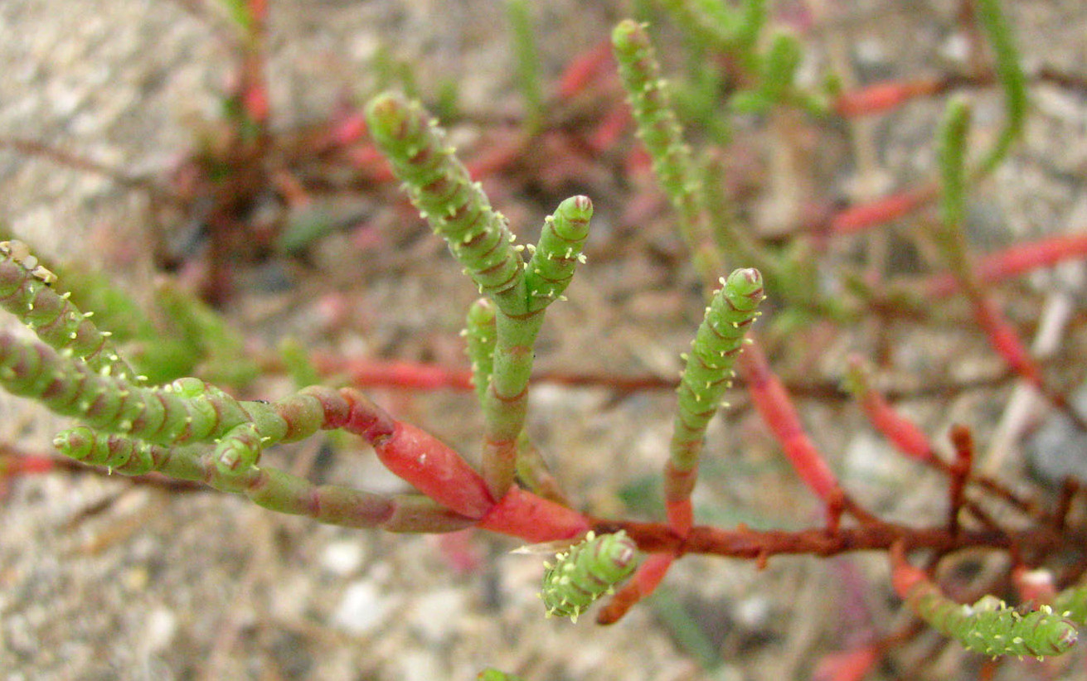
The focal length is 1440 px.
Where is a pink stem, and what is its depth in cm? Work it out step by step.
Position in the image: (786, 425)
Edges: (744, 351), (831, 502)
Size in pixels = sqrt((831 - 744)^2 + (502 - 351)^2) = 174 px
Real size ≈ 2.3 cm
Distance = focal length * real size / size in pixels = 1440 * 2.3 / 174 = 19.0 cm
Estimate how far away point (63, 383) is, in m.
0.119
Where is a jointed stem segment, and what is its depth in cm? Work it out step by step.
Position in the image: (484, 266)
Edges: (415, 103), (510, 485)
Size in pixels = sqrt((510 - 415)^2 + (485 - 103)^2) = 394 px
Real size ≈ 3.5 cm
Distance = focal length * real size / size in pixels = 1440 * 3.5 / 394 = 12.8 cm
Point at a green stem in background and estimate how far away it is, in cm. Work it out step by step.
Position in the image: (262, 485)
Edges: (56, 439), (471, 524)
Size in pixels = sqrt((471 - 56)^2 + (524 - 439)^2) = 424 px
Real size ≈ 4.2 cm
Distance = focal length * real size / size in pixels = 1440 * 4.2 / 424 = 14.3 cm
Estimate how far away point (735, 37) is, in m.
0.258
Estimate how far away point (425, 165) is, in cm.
11.7
